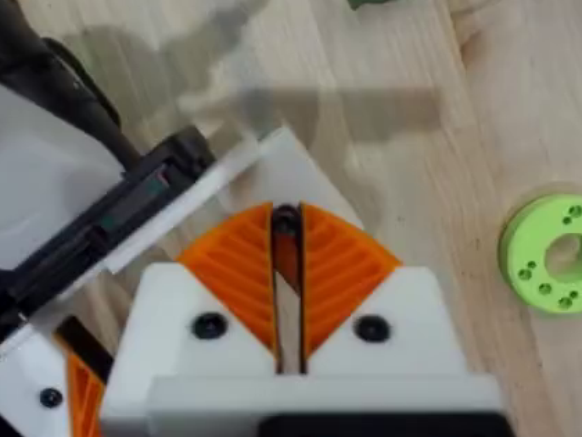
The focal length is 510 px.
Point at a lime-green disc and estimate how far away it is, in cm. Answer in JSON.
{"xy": [564, 219], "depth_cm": 36.7}
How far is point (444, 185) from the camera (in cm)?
37.9
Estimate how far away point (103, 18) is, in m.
0.361
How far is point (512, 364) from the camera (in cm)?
40.3
